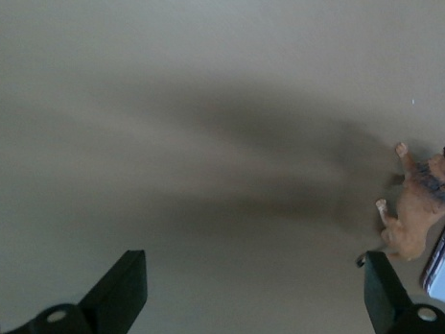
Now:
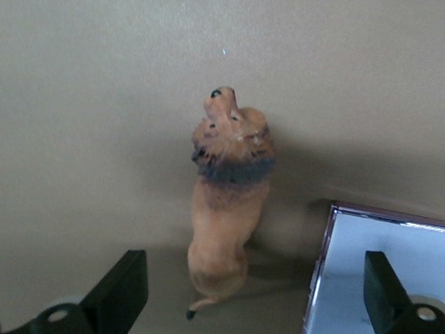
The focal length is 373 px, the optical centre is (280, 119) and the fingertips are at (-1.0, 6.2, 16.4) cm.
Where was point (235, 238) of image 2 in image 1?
[429, 227]
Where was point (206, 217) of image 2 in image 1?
[420, 215]
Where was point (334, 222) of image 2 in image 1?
out of view
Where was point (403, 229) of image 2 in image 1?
out of view
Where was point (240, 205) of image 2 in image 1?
[443, 211]
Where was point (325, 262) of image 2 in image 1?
out of view
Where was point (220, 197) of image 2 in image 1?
[436, 206]
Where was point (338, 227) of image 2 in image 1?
out of view
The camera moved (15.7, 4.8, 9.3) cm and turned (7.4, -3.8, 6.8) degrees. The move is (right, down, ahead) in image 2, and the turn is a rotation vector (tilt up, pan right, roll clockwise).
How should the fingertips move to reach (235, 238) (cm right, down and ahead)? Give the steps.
In image 1: (429, 227)
Lens distortion: small
Corrected for the turn = (429, 227) rotated by (-7.4, 3.8, -6.8) degrees = (482, 264)
Disparity in x = 482 - 235 = 247 px
Pixels from centre = 482 - 280 = 202 px
Depth = (focal length * move right - pixels from centre * move ahead) / disparity = (373 * 15.7 - 202 * 9.3) / 247 = (5856.1 - 1878.6) / 247 = 3977.5 / 247 = 16.1 cm
Right of the camera = (x - centre x) * depth / focal length = (235 - 280) * 16.1 / 373 = -1.9 cm
Down from the camera = (y - centre y) * depth / focal length = (238 - 119) * 16.1 / 373 = 5.1 cm
From the fingertips = (right, down, depth) - fingertips = (-1.9, 5.1, 16.1) - (-1.0, 6.2, 16.4) = (-0.9, -1.1, -0.3) cm
Would the fingertips close on that exact spot? maybe
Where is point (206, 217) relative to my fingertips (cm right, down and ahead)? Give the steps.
In image 1: (420, 215)
Lens distortion: small
Corrected for the turn = (420, 215) rotated by (-7.4, 3.8, -6.8) degrees = (470, 252)
Disparity in x = 470 - 206 = 264 px
Pixels from centre = 470 - 280 = 190 px
Depth = (focal length * move right - pixels from centre * move ahead) / disparity = (373 * 15.7 - 190 * 9.3) / 264 = (5856.1 - 1767) / 264 = 4089.1 / 264 = 15.5 cm
Right of the camera = (x - centre x) * depth / focal length = (206 - 280) * 15.5 / 373 = -3.1 cm
Down from the camera = (y - centre y) * depth / focal length = (217 - 119) * 15.5 / 373 = 4.1 cm
From the fingertips = (right, down, depth) - fingertips = (-3.1, 4.1, 15.5) - (-1.0, 6.2, 16.4) = (-2.1, -2.1, -0.9) cm
Would the fingertips close on that exact spot? no
